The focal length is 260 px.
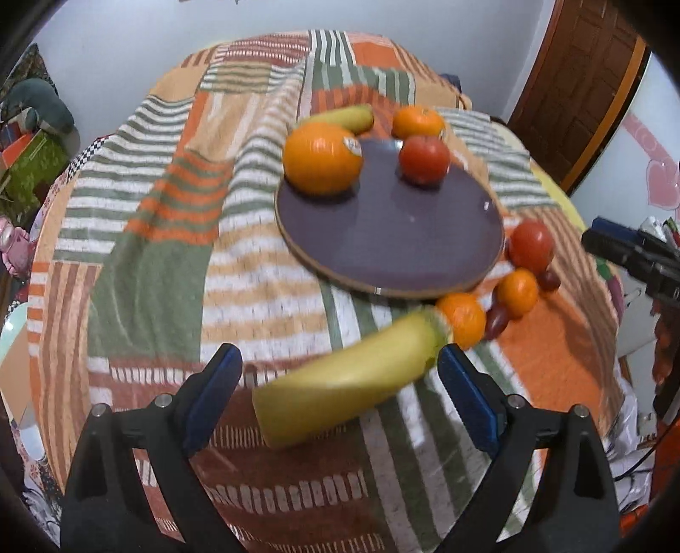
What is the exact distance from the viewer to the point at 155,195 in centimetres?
18.1

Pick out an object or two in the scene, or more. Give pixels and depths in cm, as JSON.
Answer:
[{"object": "striped blanket", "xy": [140, 272], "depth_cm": 15.5}, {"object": "red tomato", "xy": [531, 245], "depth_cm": 17.0}, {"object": "yellow banana", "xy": [344, 379], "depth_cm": 11.7}, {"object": "round dark plate", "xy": [391, 238], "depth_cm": 19.6}]

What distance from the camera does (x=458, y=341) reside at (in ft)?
0.45

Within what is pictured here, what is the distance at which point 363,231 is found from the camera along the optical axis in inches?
7.74

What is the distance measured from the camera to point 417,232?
0.20 metres

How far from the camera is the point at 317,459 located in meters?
0.11

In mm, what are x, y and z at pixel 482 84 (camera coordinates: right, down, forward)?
(1036, -1388, 1321)

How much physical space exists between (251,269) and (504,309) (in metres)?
0.17

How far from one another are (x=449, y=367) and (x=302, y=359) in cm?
8.3

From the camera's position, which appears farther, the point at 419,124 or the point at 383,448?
the point at 419,124

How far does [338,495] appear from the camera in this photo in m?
0.10

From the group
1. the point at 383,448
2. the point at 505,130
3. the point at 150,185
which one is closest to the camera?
the point at 383,448

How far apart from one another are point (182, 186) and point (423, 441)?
0.911 ft

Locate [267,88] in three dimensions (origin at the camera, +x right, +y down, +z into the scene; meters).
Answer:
(-0.121, -0.309, 0.342)

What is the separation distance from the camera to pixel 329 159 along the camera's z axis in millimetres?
178

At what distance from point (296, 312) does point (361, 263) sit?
5.4 cm

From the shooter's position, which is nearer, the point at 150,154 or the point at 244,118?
the point at 150,154

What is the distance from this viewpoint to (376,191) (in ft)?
0.74
